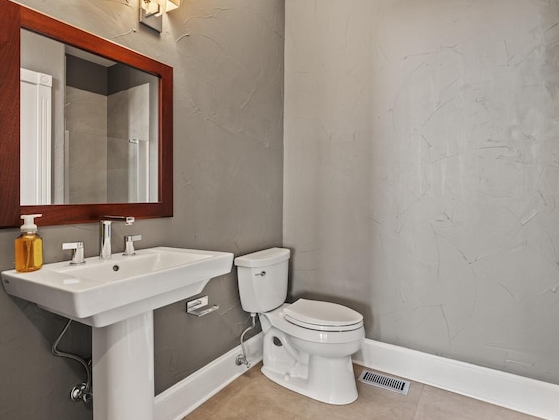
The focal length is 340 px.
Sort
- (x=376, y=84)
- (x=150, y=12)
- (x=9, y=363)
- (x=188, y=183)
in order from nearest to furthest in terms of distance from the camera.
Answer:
(x=9, y=363), (x=150, y=12), (x=188, y=183), (x=376, y=84)

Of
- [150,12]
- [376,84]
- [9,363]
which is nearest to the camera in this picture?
[9,363]

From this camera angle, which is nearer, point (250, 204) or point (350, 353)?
point (350, 353)

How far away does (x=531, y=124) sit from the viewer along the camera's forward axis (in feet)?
5.62

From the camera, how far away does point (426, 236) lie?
1998 mm

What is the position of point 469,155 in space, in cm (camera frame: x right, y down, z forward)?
(104, -30, 186)

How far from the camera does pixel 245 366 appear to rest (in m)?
2.12

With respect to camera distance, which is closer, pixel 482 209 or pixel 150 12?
pixel 150 12

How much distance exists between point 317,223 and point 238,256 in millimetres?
607

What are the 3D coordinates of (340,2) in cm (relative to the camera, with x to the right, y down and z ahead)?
(40, -137, 222)

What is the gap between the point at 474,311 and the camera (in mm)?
1891

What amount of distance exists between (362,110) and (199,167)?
1.09 m

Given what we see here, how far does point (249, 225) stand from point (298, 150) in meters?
0.66

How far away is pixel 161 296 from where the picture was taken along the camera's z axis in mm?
1181

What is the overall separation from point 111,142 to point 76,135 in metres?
0.14

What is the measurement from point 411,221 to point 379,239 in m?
0.22

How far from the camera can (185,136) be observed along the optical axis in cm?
171

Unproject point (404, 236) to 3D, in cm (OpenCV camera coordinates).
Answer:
(75, 16, 206)

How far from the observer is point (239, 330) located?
83.4 inches

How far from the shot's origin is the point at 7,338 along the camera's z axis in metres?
1.12

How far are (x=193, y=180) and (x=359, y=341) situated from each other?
1.19 meters

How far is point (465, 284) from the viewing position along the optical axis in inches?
75.0

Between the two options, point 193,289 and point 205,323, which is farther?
point 205,323
